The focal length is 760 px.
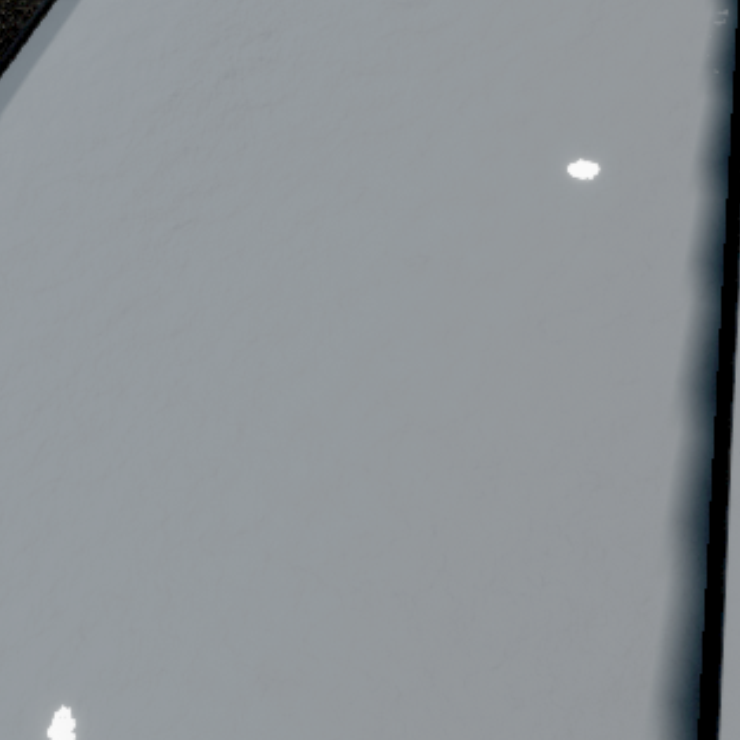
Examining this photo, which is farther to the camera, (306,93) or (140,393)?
(306,93)

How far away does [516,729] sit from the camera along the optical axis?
2.54 meters

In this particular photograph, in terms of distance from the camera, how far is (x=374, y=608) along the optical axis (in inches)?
107

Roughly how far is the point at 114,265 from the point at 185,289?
38 centimetres

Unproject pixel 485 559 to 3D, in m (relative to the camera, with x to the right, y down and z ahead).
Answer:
(0.36, 0.59, 2.72)

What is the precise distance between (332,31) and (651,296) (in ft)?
6.47

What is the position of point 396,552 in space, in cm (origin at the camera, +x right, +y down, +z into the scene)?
(7, 59, 277)

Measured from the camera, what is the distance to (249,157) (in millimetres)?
3542

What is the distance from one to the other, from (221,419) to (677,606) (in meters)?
1.66

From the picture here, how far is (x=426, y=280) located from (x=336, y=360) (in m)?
0.49

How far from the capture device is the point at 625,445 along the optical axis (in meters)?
2.78

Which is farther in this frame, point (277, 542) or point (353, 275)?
point (353, 275)

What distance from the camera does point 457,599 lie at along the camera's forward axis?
270 cm

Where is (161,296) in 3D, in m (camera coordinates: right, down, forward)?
(-0.95, -0.34, 3.33)

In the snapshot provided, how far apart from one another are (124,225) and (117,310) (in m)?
0.44

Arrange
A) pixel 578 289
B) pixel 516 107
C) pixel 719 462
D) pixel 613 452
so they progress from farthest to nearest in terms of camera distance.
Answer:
pixel 516 107 → pixel 578 289 → pixel 613 452 → pixel 719 462

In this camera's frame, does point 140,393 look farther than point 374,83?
No

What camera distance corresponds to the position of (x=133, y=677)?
2761 mm

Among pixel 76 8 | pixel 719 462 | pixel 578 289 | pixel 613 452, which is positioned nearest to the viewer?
pixel 719 462

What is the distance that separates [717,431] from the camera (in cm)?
251

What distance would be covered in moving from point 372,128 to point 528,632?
2.16 metres

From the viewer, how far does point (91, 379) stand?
3224 millimetres

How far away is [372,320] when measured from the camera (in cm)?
310
